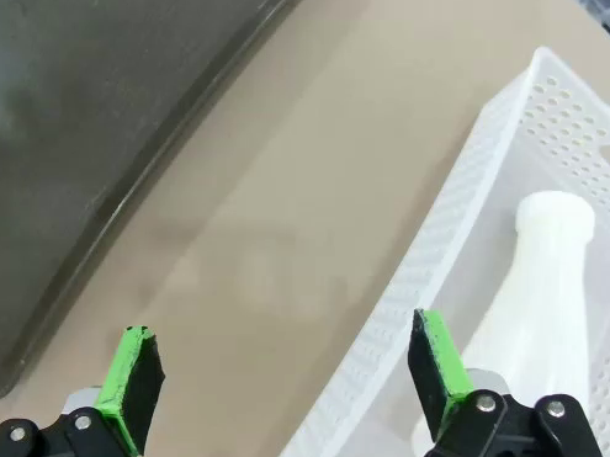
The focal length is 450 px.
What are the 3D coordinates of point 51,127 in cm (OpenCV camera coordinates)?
(-14.7, -5.9, 22.6)

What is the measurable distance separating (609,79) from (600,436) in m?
0.29

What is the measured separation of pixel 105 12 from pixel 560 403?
0.29 meters

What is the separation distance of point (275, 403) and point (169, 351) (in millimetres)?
67

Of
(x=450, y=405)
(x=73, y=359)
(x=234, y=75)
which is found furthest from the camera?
(x=234, y=75)

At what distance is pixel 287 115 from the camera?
0.26 metres

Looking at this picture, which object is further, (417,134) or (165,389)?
(417,134)

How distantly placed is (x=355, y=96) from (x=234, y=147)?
81mm

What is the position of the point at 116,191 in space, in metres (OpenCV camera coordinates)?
(-0.104, -0.020, 0.231)

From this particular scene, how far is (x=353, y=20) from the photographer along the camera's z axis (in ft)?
0.89

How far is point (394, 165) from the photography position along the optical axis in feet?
0.88

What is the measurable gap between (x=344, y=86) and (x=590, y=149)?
6.65 inches

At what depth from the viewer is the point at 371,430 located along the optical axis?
0.25 m

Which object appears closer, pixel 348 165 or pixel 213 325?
pixel 213 325

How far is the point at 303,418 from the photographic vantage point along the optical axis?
246 millimetres

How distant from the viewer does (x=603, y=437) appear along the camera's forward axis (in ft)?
0.79

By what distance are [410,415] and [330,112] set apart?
19.3 cm

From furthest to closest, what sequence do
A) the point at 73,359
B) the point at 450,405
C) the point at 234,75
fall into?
the point at 234,75 > the point at 73,359 > the point at 450,405

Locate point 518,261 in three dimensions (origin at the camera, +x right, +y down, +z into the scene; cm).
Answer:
(12.5, 1.9, 24.1)

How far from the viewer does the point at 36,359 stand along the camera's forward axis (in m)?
0.22

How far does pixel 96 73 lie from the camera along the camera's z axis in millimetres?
233

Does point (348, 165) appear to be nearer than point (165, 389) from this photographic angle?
No

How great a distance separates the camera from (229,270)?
0.24 m
